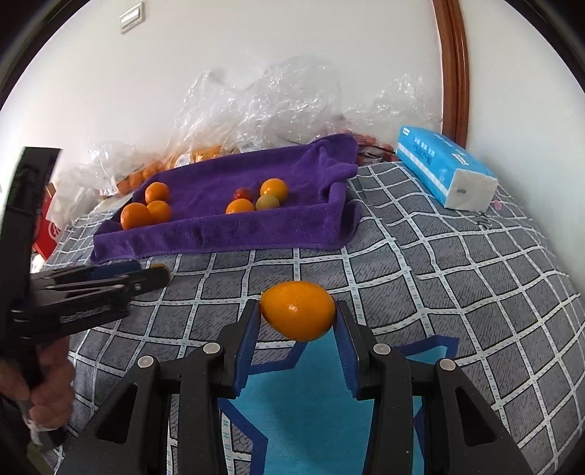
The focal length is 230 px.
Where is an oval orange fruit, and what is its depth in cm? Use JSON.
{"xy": [298, 315], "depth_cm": 9.7}
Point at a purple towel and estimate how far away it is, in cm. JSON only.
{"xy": [227, 234], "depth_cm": 20.6}
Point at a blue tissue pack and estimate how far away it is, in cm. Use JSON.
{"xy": [442, 168], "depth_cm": 20.9}
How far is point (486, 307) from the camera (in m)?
0.12
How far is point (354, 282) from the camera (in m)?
0.17
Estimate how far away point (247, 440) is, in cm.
8.7
